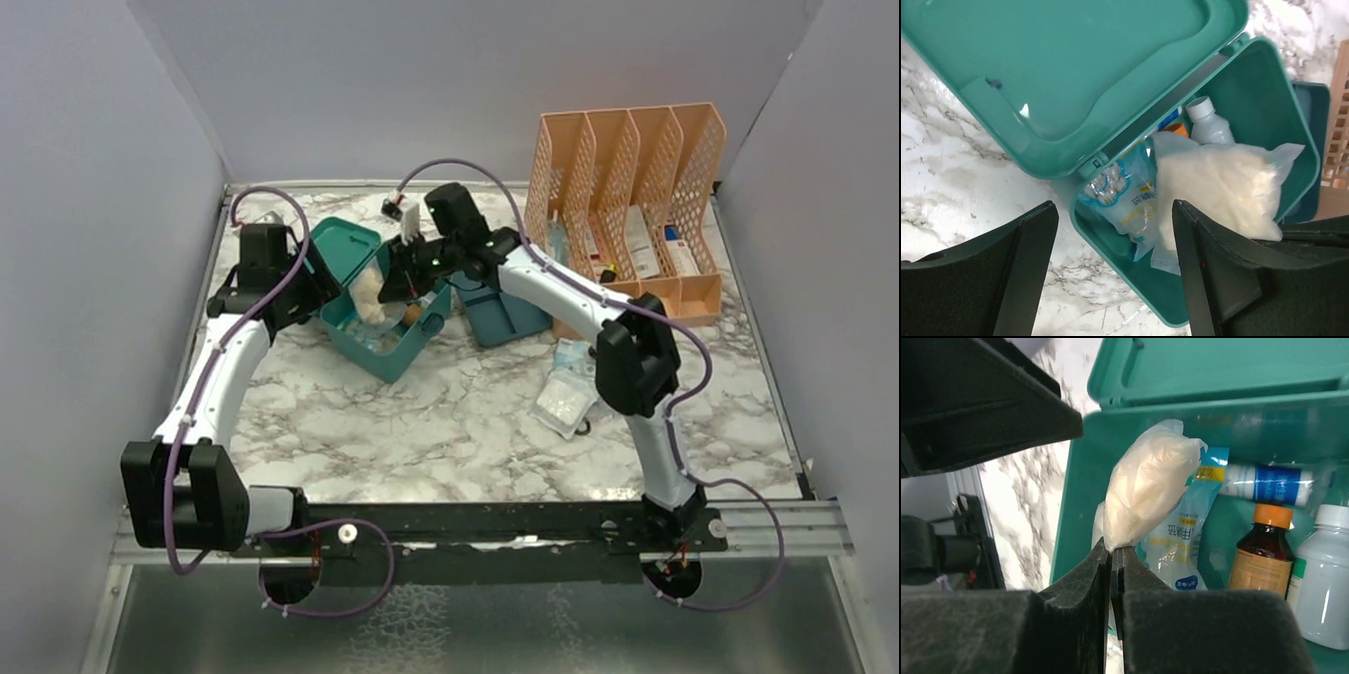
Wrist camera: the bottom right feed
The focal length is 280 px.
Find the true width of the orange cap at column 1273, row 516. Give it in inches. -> roughly 0.6 inches
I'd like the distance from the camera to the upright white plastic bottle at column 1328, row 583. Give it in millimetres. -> roughly 190 millimetres
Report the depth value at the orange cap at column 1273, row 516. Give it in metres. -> roughly 0.217 metres
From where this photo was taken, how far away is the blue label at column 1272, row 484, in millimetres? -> roughly 225 millimetres
